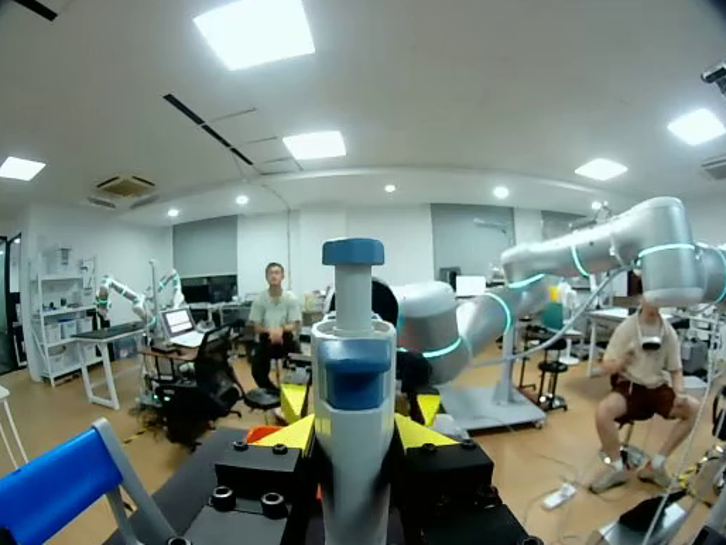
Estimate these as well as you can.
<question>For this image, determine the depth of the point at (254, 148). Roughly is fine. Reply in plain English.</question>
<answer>Around 3.0 metres.</answer>
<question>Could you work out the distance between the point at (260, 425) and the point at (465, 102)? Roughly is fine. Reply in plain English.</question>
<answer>3.3 metres or so.</answer>
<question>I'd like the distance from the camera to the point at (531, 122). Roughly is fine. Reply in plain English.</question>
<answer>Approximately 2.3 metres.</answer>
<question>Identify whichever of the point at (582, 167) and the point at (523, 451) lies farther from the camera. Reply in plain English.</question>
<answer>Probably the point at (582, 167).</answer>
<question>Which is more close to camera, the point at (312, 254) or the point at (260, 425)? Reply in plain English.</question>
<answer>The point at (260, 425) is closer.</answer>
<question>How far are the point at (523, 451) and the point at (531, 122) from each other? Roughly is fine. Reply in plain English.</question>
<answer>Just about 2.8 metres.</answer>
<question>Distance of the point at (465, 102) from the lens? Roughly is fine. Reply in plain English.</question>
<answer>2.2 metres from the camera.</answer>
